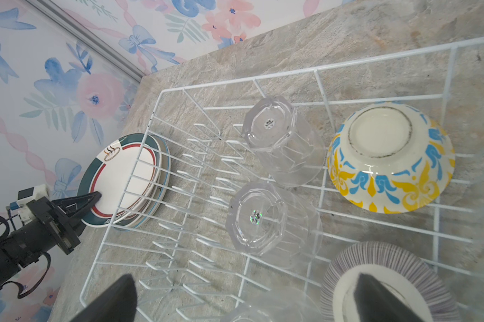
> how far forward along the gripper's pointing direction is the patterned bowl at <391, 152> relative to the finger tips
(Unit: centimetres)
12.5
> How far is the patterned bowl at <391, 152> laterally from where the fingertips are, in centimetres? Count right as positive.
13.4
